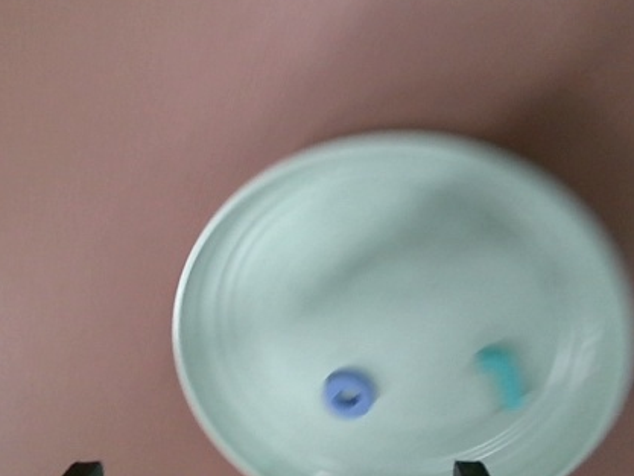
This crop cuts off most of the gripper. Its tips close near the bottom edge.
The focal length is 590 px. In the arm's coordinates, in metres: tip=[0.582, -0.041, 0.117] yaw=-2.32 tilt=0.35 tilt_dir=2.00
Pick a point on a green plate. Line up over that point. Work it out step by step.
Green plate: pixel (283, 247)
Where the gripper would land: (329, 286)
Error right in the image ≈ -0.021 m
Error up in the image ≈ 0.019 m
Image right, in the arm's axes = (cos(yaw), sin(yaw)) = (cos(-2.32), sin(-2.32)) = (-0.681, -0.732)
Image up, in the arm's axes = (-sin(yaw), cos(yaw)) = (0.732, -0.681)
Move = error right × image right + error up × image up = -0.021 × (-0.681, -0.732) + 0.019 × (0.732, -0.681) = (0.028, 0.002) m
Target = tip + move = (0.582, -0.041) + (0.028, 0.002) = (0.610, -0.039) m
Distance to move = √(0.028² + 0.002²) = 0.028 m
Lined up before moving (within 0.02 m)? 0.028 ≥ 0.02, so no
